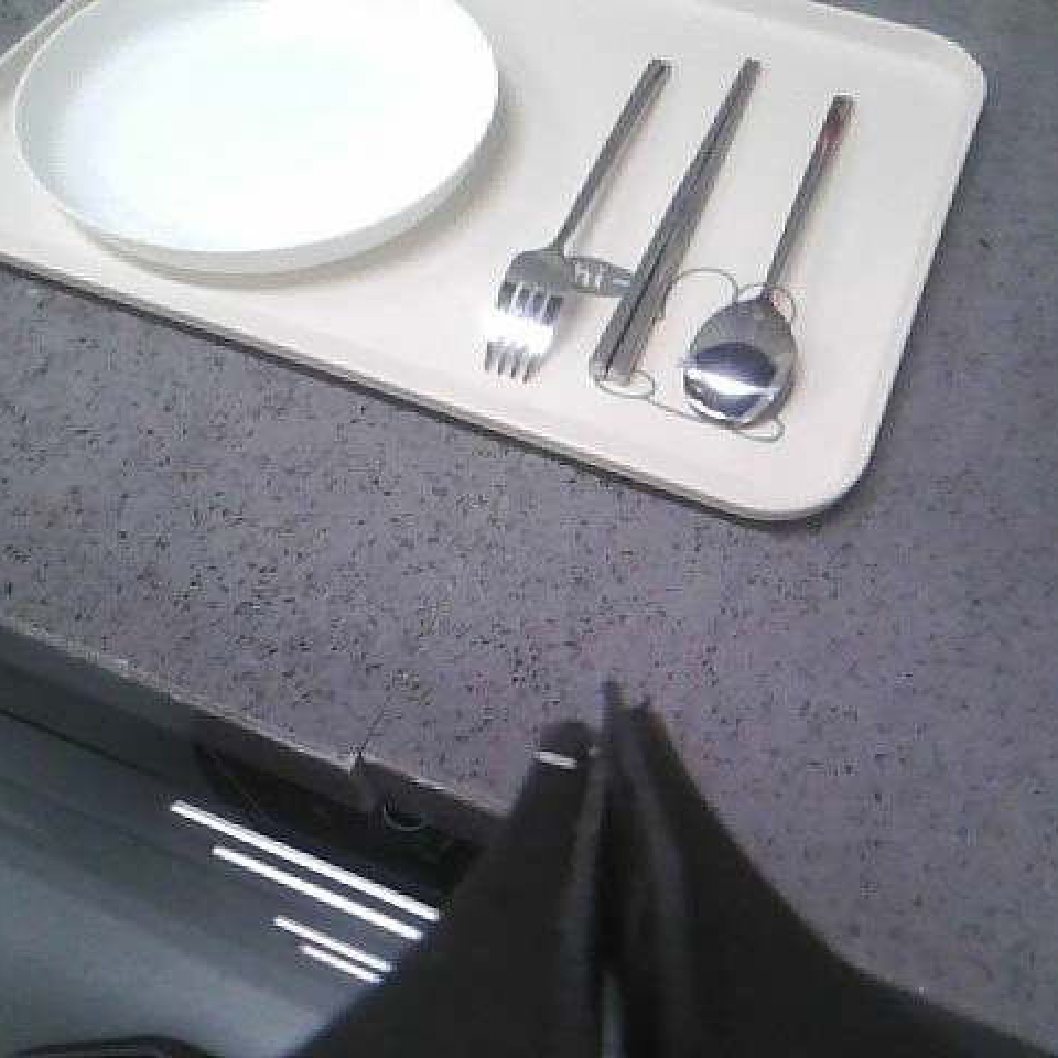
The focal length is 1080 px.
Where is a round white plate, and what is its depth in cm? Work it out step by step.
Pixel: (258, 124)
Endpoints: (16, 138), (483, 138)
Size in the image = 483 - 16 = 467 px
Physical size ~ 17.6 cm
Depth = focal length * physical size / size in the image = 1080 * 17.6 / 467 = 40.7 cm
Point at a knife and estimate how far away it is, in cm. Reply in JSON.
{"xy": [677, 217], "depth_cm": 41.9}
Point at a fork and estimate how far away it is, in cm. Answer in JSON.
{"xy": [563, 241], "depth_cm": 40.9}
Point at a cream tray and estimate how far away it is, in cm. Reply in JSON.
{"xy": [893, 265], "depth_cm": 41.1}
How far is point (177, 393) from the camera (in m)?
0.372
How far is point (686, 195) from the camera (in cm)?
42.7
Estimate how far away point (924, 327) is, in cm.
39.7
